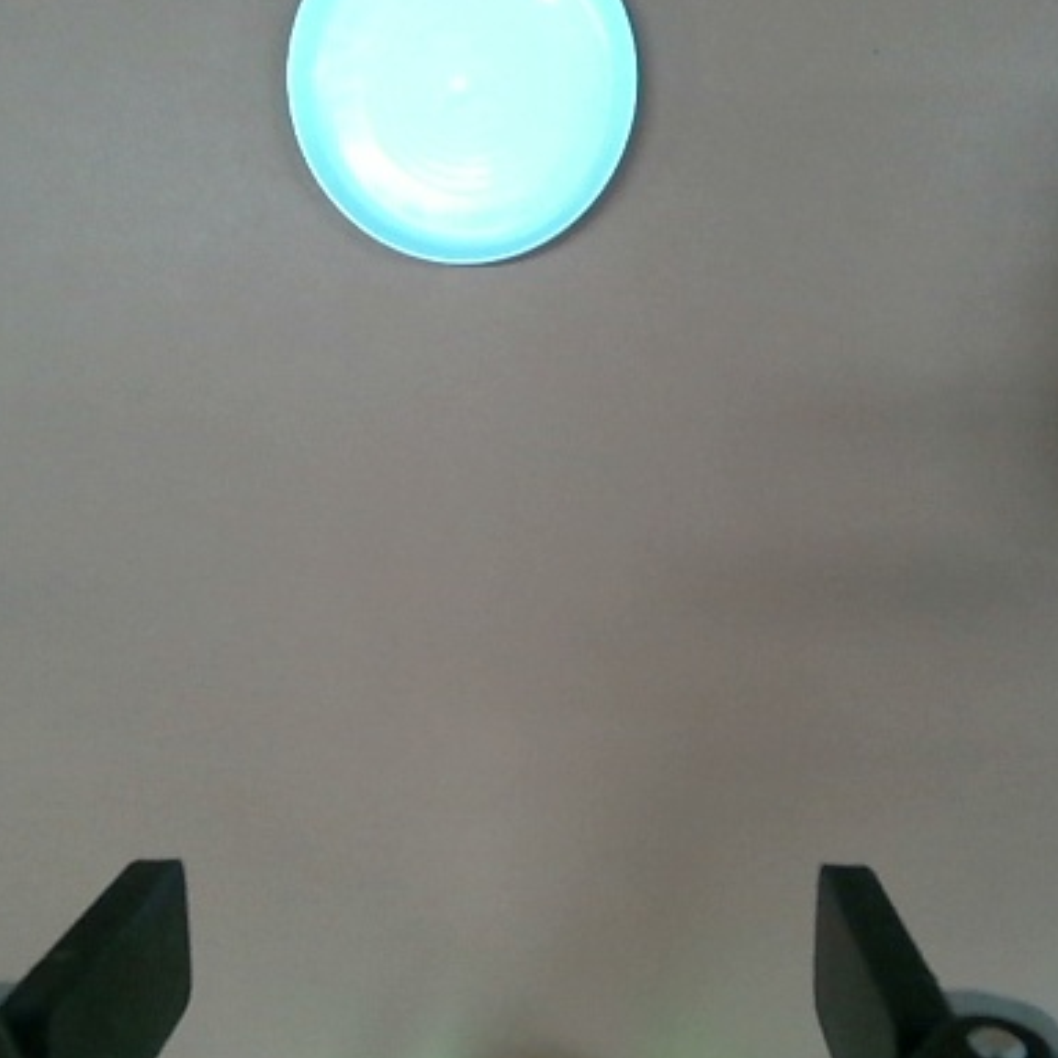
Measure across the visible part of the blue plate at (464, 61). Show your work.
Real span ≈ 18.4 cm
Edges: (287, 77), (635, 77)
Span in pixels = 635 - 287 = 348 px
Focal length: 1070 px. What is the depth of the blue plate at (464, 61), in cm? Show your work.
Distance = focal length · real span / span in pixels = 1070 · 18.4 / 348 = 56.6 cm
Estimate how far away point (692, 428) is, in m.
0.611
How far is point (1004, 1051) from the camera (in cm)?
10.3
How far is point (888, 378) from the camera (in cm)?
59.9
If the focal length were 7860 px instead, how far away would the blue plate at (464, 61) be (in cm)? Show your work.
Distance = focal length · real span / span in pixels = 7860 · 18.4 / 348 = 415.6 cm
